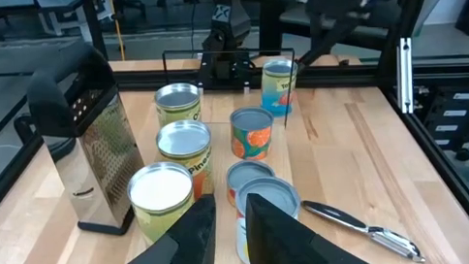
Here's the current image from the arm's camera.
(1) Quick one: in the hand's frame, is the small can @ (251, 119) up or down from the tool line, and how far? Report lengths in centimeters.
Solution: In gripper coordinates, the vertical correction needed to align with the small can @ (251, 119) is 6.2 cm down.
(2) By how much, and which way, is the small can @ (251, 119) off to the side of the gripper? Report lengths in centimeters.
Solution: Close to 6.7 cm to the right.
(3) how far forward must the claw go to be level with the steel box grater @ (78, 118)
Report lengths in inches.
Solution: Around 9.6 in forward.
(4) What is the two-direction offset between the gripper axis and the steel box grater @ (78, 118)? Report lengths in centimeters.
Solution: Move 14.6 cm to the left and 3.1 cm down.
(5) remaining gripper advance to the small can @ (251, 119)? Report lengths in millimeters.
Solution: Around 364 mm to go.
